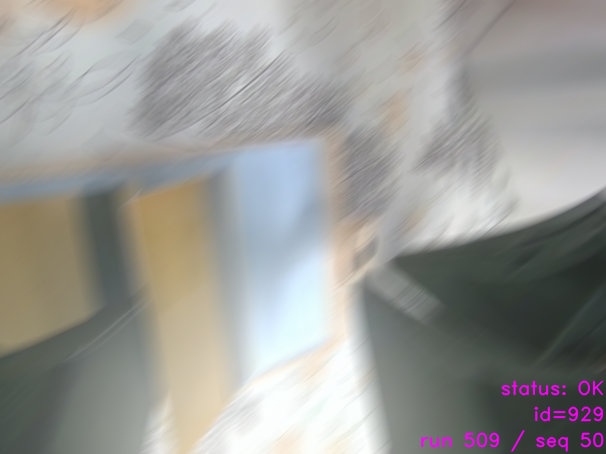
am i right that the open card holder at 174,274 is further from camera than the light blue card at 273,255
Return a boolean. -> False
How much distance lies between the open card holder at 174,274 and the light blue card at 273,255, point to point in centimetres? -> 5 centimeters.
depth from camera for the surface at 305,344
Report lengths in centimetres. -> 20 centimeters.
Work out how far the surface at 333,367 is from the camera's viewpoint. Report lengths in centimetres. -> 21 centimeters.
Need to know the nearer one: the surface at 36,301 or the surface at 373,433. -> The surface at 36,301.
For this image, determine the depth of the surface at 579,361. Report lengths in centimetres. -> 14 centimeters.
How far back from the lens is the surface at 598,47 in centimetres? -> 17 centimeters.
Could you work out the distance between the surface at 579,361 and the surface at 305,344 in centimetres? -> 11 centimeters.
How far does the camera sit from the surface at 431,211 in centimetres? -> 23 centimeters.
